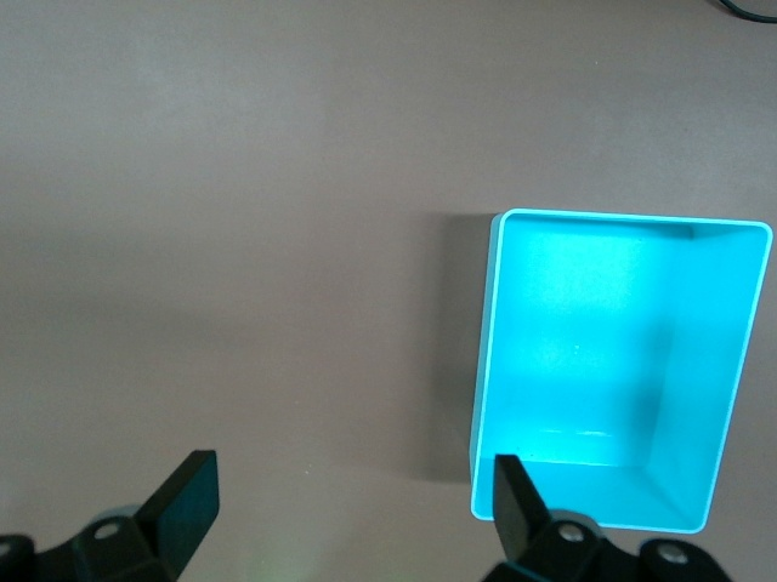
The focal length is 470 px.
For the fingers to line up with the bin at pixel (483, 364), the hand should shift 108 mm to the right.
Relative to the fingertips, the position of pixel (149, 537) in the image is lower.
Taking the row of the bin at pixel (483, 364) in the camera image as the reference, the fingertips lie below it.
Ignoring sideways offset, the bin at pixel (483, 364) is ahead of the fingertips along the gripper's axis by 313 mm.
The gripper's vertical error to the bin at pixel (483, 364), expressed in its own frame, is 50 mm down.
